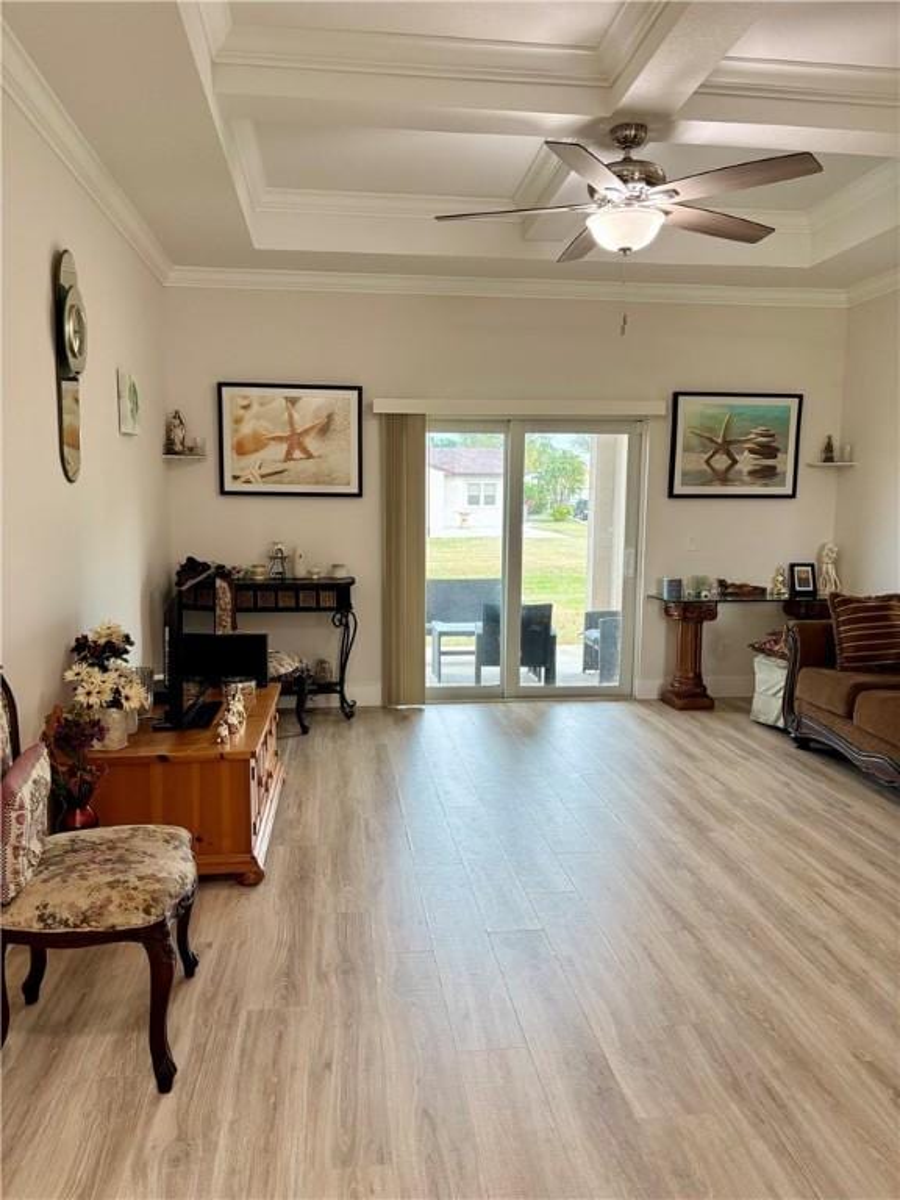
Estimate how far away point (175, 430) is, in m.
5.238
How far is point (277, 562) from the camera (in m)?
5.488
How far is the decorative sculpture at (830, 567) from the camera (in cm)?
597.7
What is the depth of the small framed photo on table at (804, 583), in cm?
596.1
